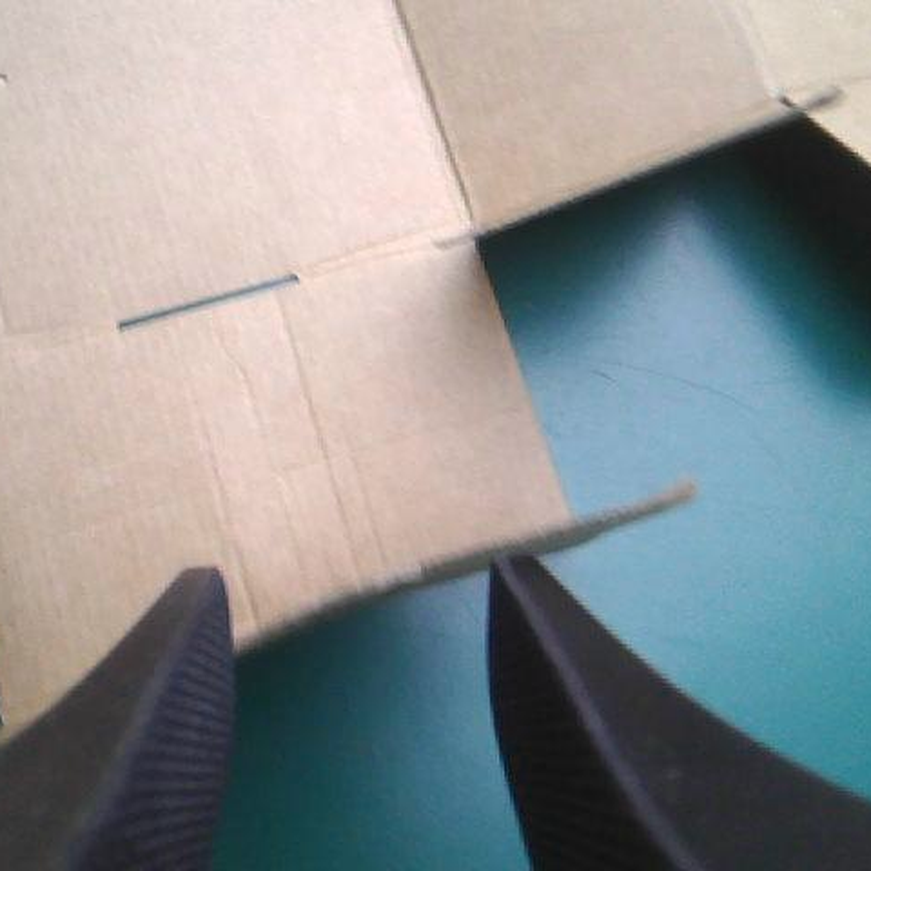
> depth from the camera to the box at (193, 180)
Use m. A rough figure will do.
Approx. 0.30 m.
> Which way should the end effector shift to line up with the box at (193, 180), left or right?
Left.
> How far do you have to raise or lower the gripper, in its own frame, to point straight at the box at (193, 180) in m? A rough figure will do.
Up 0.03 m.
